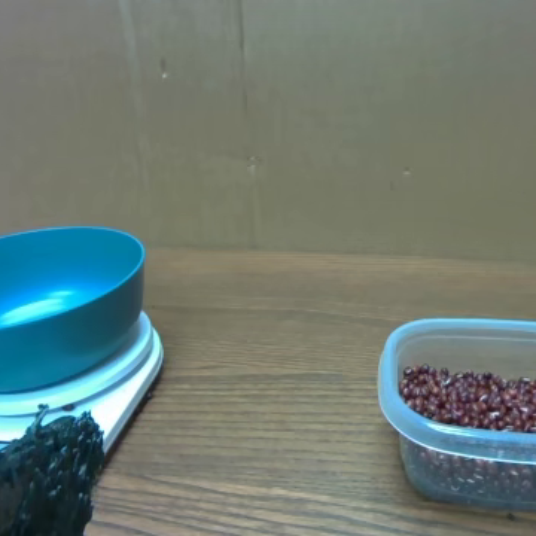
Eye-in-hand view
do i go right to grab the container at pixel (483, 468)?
yes

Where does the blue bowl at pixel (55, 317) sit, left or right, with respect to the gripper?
left

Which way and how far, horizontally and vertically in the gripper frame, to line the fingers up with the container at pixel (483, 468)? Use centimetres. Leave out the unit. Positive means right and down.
(7.7, 13.7)

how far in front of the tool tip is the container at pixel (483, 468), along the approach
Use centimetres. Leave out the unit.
12.0

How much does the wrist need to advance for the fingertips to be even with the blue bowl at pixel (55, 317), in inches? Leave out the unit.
7.2

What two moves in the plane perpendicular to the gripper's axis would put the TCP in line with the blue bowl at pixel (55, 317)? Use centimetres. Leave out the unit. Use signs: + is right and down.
(-17.6, 8.2)

